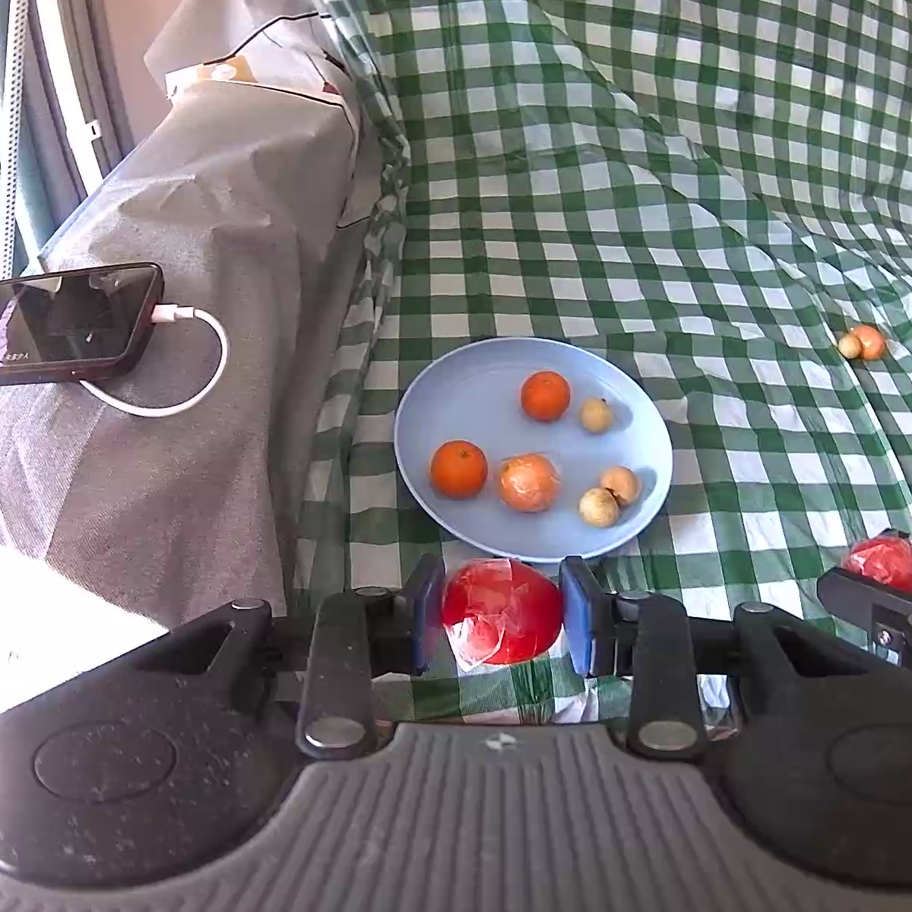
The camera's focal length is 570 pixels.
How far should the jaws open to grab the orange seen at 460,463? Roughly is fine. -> 0.04 m.
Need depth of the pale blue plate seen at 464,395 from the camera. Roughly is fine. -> 0.42 m.
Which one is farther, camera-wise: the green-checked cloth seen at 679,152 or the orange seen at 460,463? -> The green-checked cloth.
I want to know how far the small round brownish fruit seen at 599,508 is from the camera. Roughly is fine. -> 0.36 m.
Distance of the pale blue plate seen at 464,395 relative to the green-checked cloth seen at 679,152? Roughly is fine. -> 0.41 m.
